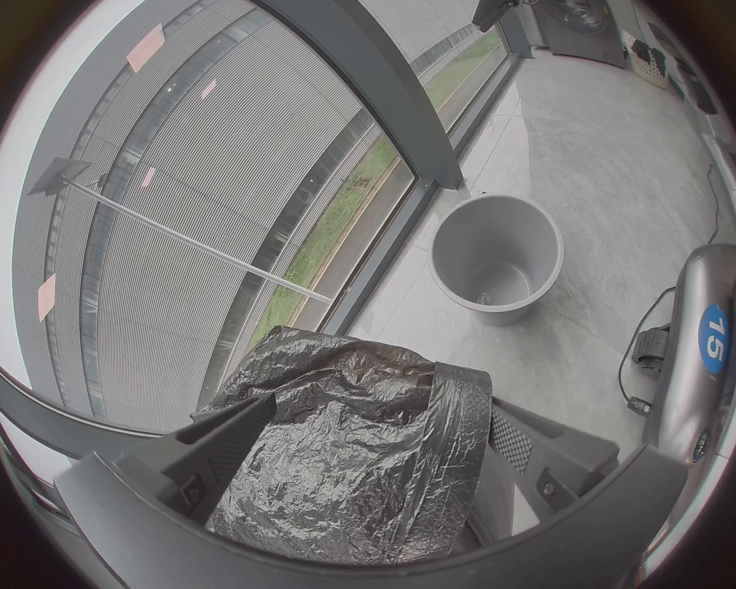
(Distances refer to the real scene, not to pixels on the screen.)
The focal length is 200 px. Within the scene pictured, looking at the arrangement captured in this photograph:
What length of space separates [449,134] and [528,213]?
27.62 inches

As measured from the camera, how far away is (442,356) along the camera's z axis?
0.505 meters

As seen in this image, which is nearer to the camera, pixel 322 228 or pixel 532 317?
pixel 532 317

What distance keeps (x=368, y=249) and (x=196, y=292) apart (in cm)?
57.5

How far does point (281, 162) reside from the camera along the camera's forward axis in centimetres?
43.0

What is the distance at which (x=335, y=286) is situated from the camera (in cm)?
72.6

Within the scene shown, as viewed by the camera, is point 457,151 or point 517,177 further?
point 457,151

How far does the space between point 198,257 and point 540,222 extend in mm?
738

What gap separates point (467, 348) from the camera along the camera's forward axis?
47.1 cm

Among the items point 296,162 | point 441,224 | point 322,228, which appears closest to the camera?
point 441,224

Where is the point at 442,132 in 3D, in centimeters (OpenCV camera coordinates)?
(22.4, -49.1, 47.3)

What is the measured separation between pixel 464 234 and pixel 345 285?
46.3 cm

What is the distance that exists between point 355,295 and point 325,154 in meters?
0.461

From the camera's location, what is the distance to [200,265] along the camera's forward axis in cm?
41.6

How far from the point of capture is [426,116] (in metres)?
0.415

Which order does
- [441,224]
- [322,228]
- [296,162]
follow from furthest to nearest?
[322,228] > [296,162] > [441,224]

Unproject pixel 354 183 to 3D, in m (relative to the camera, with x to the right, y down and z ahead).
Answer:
(-0.044, -0.358, 0.583)

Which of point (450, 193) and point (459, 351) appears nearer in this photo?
point (459, 351)

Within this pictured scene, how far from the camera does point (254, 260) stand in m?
0.508

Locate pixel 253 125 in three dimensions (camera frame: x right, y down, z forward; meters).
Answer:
(-0.274, -0.407, 0.342)

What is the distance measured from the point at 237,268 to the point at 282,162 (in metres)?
0.307

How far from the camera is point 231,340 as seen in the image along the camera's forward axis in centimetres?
55.6

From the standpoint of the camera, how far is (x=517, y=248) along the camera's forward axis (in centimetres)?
37.7
